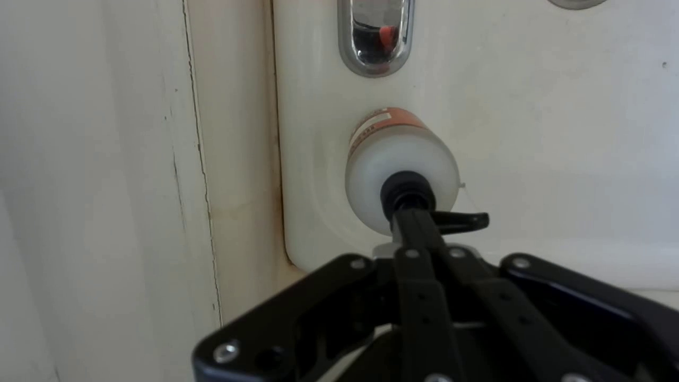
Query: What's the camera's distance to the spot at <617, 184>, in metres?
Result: 0.329m or so.
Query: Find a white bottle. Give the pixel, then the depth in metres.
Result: <390, 154>, 0.205m
